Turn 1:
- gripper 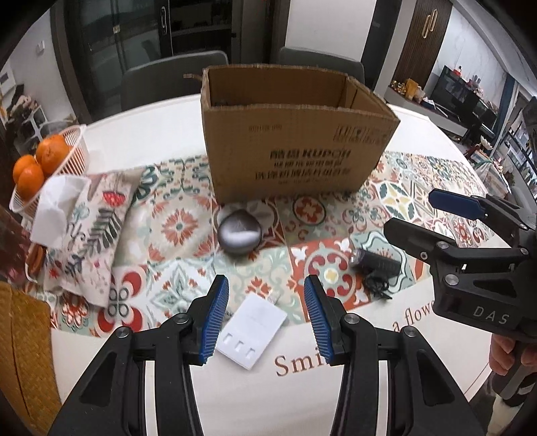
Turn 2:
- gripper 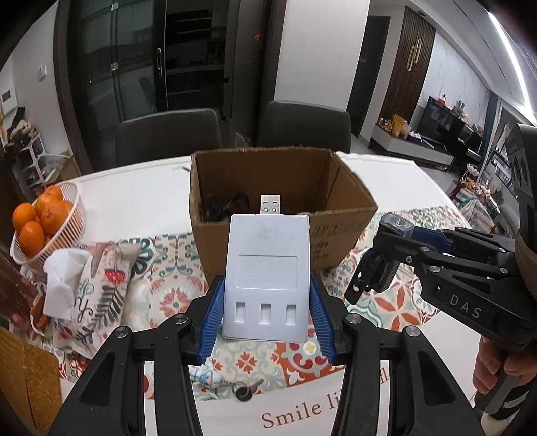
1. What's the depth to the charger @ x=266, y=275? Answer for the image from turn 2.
11.0 centimetres
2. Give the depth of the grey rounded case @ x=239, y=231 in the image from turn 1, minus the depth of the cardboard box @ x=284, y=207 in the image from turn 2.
-17.3 centimetres
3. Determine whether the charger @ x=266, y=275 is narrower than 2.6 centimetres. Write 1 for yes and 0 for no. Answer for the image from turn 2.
0
